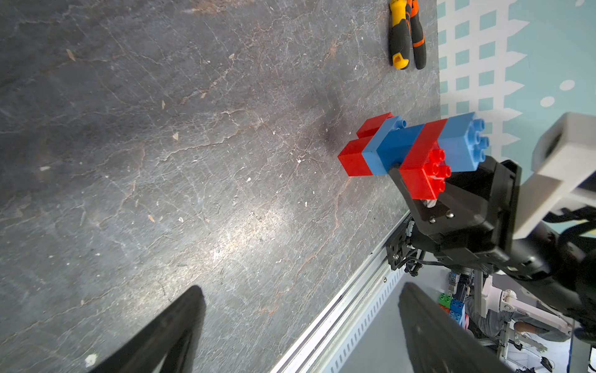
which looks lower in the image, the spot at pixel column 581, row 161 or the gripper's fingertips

the gripper's fingertips

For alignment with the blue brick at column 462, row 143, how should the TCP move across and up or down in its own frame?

12.3 centimeters right; 4.1 centimeters up

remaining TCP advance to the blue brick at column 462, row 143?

9.0 centimeters

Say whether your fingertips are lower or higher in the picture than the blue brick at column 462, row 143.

lower

